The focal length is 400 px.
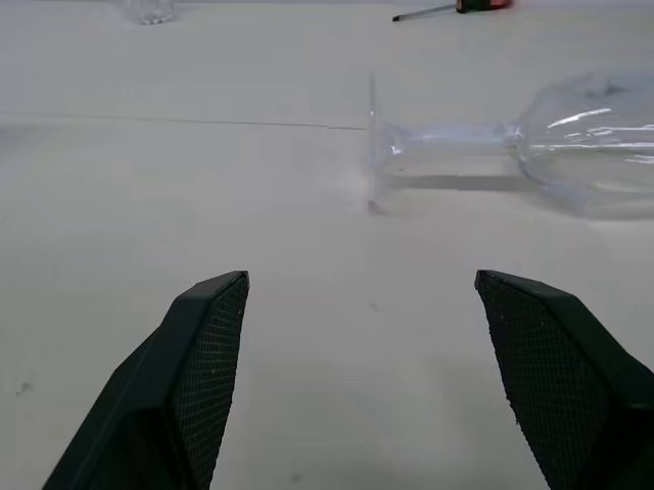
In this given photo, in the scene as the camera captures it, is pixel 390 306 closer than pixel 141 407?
No

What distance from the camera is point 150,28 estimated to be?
500 mm

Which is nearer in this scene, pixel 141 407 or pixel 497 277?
pixel 141 407

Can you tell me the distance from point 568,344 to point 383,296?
109mm

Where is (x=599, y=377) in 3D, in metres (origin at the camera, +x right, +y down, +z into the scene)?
(0.042, 0.020, 0.060)

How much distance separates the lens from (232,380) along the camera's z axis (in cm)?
8.7

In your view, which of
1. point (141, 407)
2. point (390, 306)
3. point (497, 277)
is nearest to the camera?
point (141, 407)

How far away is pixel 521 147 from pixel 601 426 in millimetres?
196

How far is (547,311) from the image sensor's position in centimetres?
7.3

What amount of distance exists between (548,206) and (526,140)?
0.040 meters

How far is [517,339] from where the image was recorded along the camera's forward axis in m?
0.084

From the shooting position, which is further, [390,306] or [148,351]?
[390,306]

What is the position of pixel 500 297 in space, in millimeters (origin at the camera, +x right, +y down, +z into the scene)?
(40, 12, 91)

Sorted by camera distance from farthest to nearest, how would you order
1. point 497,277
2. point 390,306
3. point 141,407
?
point 390,306
point 497,277
point 141,407

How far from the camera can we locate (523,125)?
0.760 feet

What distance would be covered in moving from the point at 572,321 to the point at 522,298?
12 mm

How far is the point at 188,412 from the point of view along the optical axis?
0.063m

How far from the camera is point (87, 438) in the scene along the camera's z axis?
56 mm

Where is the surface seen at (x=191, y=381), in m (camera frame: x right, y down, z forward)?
(-0.021, 0.022, 0.065)

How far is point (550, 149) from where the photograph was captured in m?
0.221

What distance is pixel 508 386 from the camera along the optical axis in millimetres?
87
